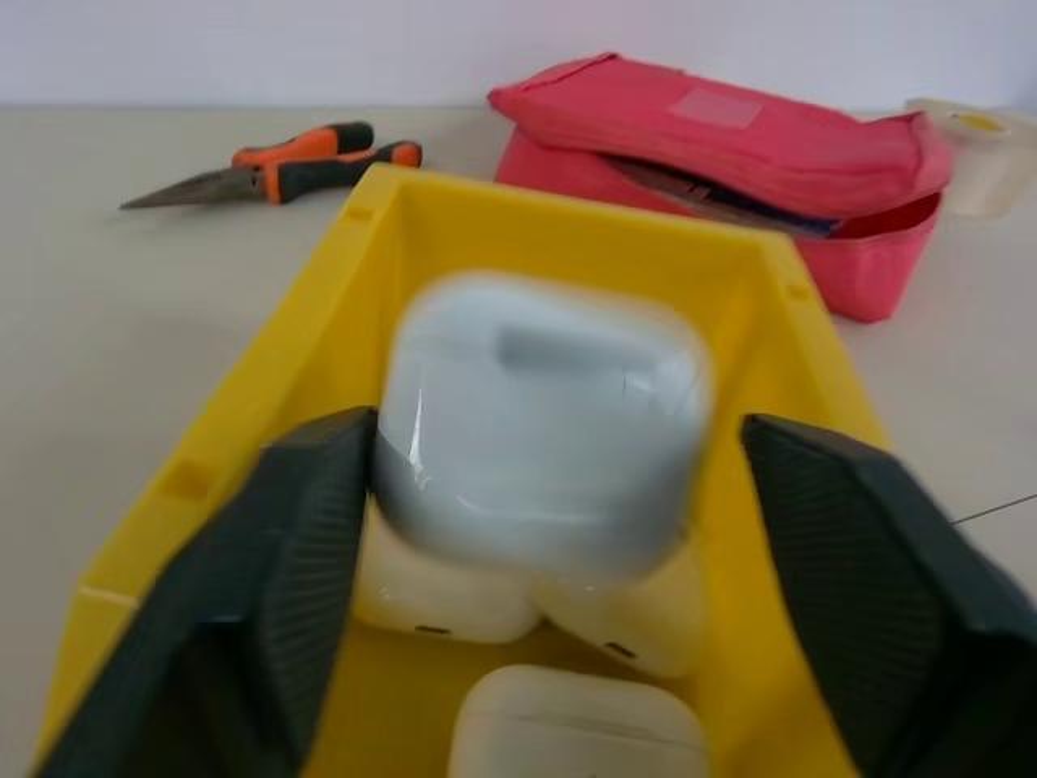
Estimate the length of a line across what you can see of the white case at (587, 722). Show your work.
Real size ~ 4.6 cm
Opposite edges: (457, 722), (695, 722)
Size in pixels = 695 - 457 = 238 px
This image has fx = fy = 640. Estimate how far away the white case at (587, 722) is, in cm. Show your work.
Distance = focal length * real size / size in pixels = 640 * 4.6 / 238 = 12.4 cm
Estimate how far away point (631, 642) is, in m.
0.149
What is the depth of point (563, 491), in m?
0.091
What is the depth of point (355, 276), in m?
0.152
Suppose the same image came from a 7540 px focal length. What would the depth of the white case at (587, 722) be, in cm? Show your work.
Distance = focal length * real size / size in pixels = 7540 * 4.6 / 238 = 145.7 cm
